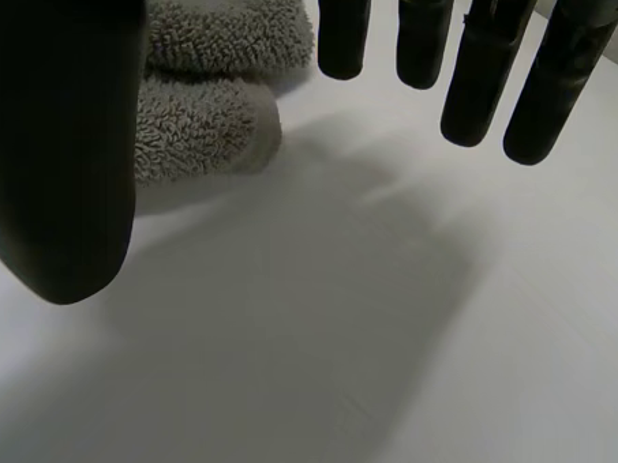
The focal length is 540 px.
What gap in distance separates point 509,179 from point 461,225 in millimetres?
60

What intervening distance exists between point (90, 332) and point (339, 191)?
0.441ft

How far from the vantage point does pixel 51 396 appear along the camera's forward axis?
0.177 meters

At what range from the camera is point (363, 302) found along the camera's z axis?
23.6cm

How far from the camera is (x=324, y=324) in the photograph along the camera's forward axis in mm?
223

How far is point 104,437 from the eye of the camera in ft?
0.569

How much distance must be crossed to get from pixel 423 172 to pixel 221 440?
181mm

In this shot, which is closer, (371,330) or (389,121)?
(371,330)

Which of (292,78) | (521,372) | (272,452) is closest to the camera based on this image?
(272,452)

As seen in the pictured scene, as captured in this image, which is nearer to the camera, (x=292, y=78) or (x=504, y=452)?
(x=504, y=452)

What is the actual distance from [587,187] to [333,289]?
20.2 cm

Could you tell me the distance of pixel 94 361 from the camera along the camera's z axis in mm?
187

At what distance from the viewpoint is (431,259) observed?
26.2 cm

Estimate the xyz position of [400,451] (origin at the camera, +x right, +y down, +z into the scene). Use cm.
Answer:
(3.4, 8.3, 20.0)

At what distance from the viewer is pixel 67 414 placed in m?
0.175

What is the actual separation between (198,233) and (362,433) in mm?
106

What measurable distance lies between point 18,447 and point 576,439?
0.213 metres

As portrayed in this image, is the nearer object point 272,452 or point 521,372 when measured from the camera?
point 272,452

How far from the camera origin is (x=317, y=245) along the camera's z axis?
248mm

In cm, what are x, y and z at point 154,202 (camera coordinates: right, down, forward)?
(-6.7, -1.3, 23.7)

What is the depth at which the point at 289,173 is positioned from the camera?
27.0 centimetres

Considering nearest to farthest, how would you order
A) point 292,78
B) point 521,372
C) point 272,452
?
point 272,452 < point 521,372 < point 292,78

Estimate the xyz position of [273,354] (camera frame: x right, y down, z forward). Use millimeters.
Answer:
(-14, 48, 208)
